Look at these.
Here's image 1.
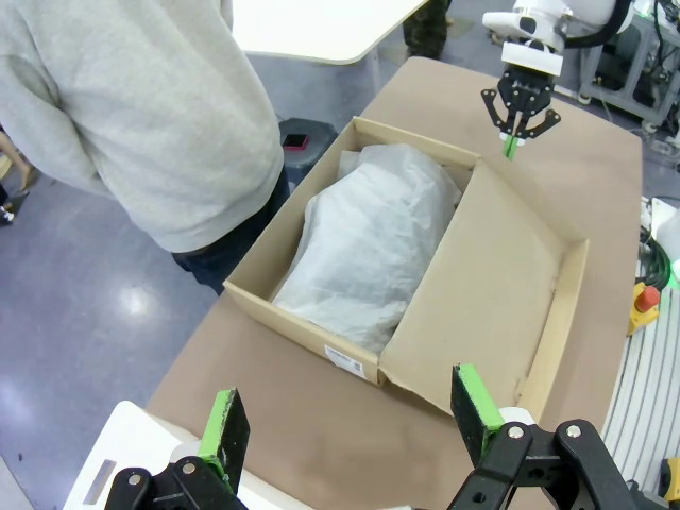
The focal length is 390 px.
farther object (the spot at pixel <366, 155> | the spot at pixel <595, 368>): The spot at pixel <366, 155>.
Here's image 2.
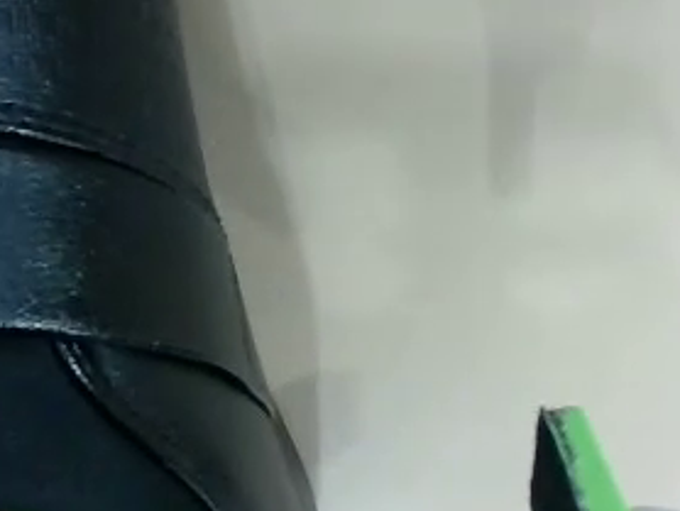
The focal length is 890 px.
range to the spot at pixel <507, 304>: 194 millimetres.
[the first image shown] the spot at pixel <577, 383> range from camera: 452 millimetres.
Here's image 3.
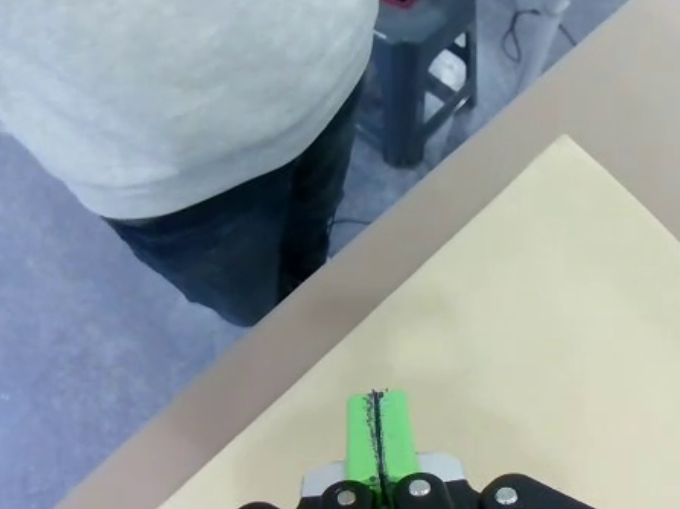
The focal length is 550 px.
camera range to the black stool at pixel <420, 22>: 1005 millimetres.
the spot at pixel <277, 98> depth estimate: 424 millimetres.
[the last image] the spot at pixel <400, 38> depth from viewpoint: 995 millimetres.
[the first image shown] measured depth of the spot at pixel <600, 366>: 457 millimetres.
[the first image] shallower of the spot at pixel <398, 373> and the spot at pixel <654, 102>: The spot at pixel <398, 373>.
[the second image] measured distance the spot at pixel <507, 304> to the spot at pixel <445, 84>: 51 millimetres.
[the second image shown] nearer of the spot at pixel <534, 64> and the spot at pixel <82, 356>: The spot at pixel <82, 356>.
